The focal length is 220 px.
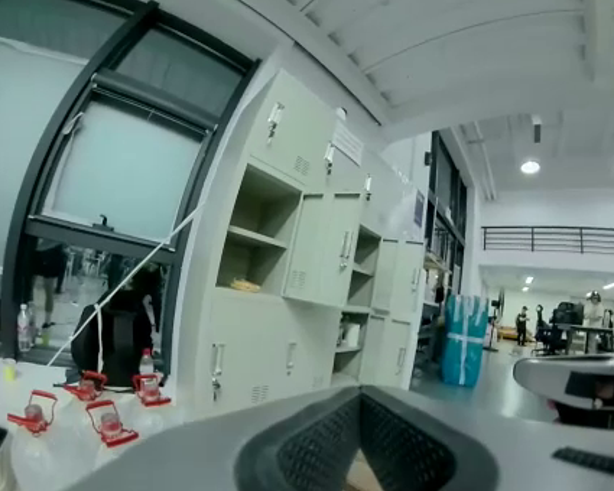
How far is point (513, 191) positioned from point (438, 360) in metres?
6.177

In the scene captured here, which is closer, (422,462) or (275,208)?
(422,462)

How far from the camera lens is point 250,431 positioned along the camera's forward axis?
0.202ft

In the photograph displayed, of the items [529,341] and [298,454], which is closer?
[298,454]

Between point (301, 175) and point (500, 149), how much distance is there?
5960 mm

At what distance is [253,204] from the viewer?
1180mm

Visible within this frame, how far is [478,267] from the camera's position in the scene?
4590 mm

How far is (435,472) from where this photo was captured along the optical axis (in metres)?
0.039

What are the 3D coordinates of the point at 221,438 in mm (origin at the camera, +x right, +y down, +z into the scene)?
(-33, 63, 57)

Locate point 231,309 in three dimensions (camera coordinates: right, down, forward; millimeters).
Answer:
(-250, 203, 696)

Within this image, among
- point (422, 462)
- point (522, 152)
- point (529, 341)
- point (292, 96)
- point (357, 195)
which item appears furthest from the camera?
point (522, 152)

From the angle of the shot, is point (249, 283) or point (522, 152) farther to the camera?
point (522, 152)

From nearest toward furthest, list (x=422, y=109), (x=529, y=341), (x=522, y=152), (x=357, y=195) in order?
(x=357, y=195), (x=422, y=109), (x=529, y=341), (x=522, y=152)

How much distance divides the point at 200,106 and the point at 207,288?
1378 mm

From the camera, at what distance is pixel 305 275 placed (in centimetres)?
79.8

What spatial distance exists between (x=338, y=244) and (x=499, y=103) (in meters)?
1.806

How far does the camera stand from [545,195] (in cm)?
396.5

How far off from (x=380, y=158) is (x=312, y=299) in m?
0.984

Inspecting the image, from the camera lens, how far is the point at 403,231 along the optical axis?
58.28 inches

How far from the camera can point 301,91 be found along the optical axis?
90.6cm

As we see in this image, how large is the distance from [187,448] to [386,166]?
4.800 feet

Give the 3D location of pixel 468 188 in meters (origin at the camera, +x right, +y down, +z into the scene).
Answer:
(4.488, -1.818, 5.146)

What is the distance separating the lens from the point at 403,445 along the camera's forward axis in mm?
56
